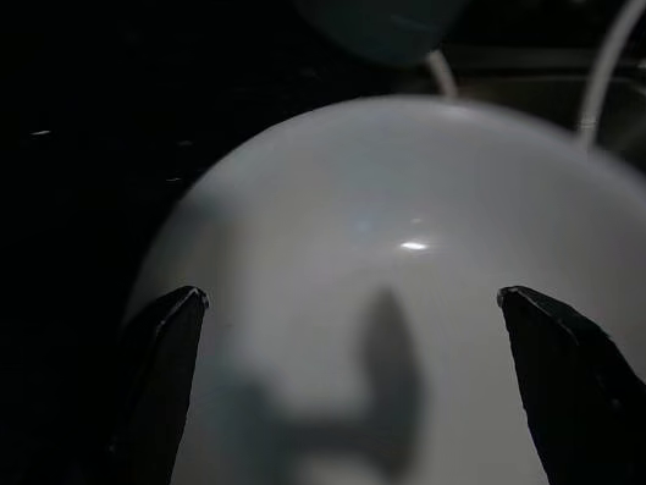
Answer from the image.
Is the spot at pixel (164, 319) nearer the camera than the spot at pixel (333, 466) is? Yes
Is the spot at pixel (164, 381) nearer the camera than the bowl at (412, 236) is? Yes
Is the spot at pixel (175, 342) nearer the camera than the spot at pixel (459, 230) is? Yes
